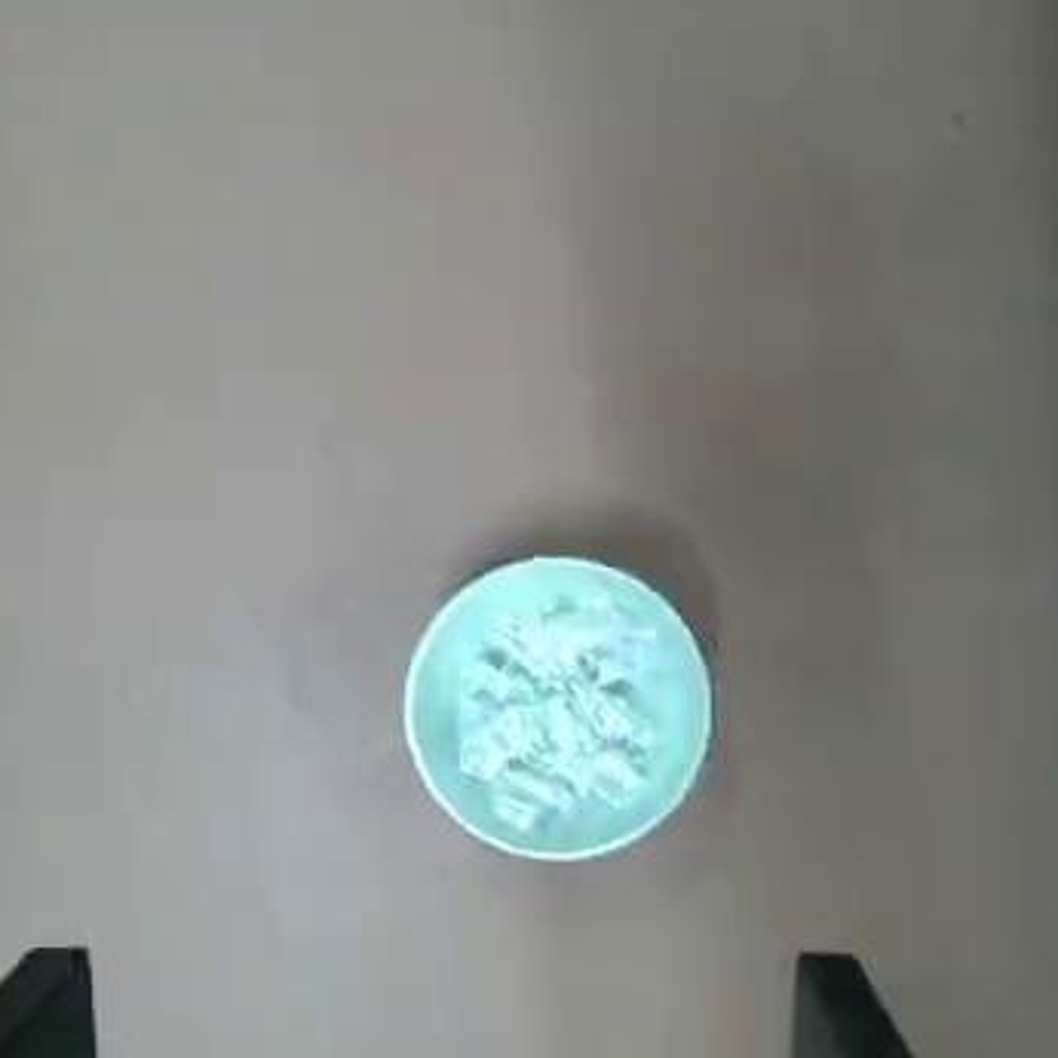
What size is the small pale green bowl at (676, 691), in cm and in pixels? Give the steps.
Actual span ≈ 13.7 cm
Edge pixels: (406, 709), (709, 709)
Span in the image = 709 − 406 = 303 px
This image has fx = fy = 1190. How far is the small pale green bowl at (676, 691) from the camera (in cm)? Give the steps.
Depth = focal length × actual span ÷ span in the image = 1190 × 13.7 ÷ 303 = 53.8 cm
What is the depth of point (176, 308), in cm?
56.5
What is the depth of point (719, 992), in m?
0.59
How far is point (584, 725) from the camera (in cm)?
55.9
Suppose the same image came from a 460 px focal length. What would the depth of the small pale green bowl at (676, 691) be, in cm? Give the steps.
Depth = focal length × actual span ÷ span in the image = 460 × 13.7 ÷ 303 = 20.8 cm
